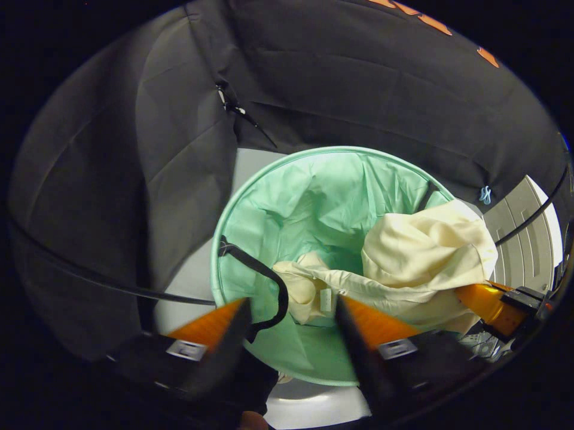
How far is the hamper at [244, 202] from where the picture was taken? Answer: Around 26.7 cm.
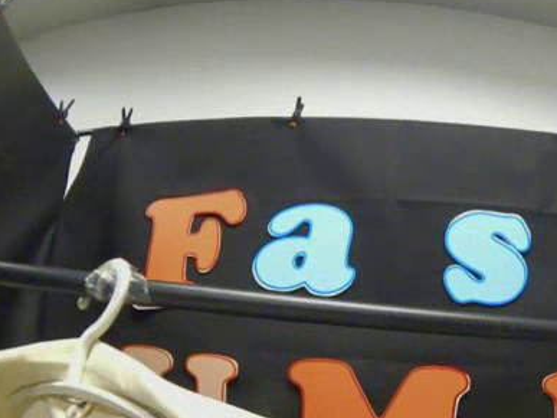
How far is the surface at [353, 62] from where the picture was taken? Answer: Around 211.5 cm.
